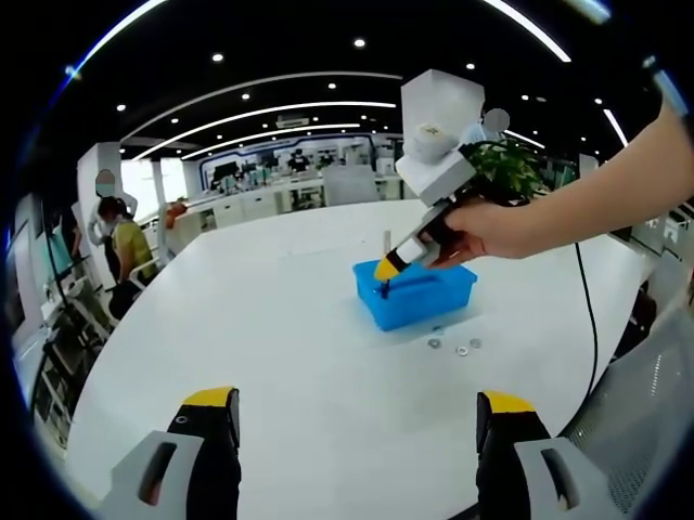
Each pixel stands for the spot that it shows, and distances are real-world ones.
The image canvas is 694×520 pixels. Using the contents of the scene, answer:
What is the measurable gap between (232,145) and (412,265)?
6392 mm

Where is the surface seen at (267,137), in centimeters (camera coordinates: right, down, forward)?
(-231.2, -360.6, 455.0)

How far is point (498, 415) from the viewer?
7.1cm

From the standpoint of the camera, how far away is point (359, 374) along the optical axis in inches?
9.69

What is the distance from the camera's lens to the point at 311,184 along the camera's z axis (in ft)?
9.027

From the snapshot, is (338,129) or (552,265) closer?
(552,265)

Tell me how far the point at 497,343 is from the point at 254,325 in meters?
0.358

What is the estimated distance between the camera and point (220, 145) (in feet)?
14.436

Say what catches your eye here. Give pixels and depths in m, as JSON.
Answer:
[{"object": "container", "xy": [425, 300], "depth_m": 0.300}, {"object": "washers", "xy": [463, 349], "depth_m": 0.264}]

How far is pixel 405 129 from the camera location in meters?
3.068

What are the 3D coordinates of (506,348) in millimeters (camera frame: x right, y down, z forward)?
(199, 91, 253)

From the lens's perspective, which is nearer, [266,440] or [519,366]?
[266,440]

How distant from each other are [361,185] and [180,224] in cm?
238.7

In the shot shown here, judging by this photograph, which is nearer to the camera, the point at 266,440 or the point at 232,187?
the point at 266,440

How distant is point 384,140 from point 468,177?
587.4 cm

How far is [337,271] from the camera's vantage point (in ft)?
1.544

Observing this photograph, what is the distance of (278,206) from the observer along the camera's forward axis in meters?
2.557

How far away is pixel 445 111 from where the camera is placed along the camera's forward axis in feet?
7.454
